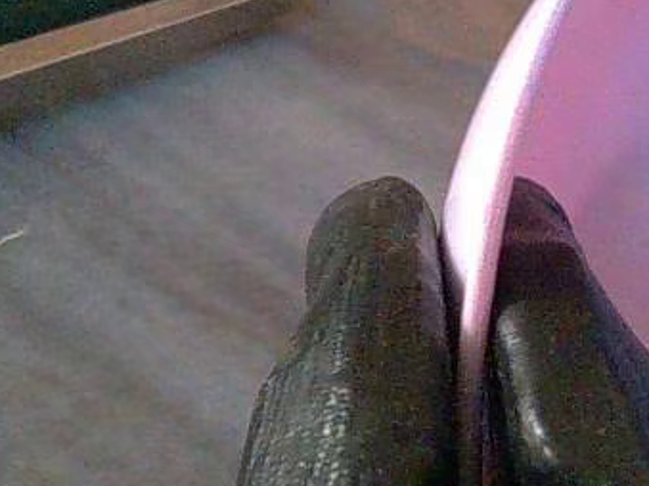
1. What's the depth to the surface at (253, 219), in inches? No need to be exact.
7 in
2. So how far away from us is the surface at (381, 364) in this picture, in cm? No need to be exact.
6 cm
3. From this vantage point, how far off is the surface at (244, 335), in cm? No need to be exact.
16 cm
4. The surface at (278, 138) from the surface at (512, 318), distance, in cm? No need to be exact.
15 cm
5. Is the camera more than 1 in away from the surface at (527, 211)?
Yes
